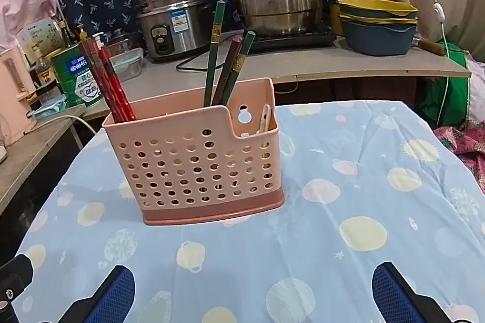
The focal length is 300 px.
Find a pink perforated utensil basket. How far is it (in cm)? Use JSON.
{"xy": [187, 161], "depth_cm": 30.6}
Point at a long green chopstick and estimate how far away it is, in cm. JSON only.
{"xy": [222, 4], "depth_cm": 21.2}
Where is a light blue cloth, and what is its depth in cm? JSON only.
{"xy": [235, 301], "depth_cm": 27.0}
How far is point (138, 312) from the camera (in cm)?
26.9
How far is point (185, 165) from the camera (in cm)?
31.0
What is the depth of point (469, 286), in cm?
23.1
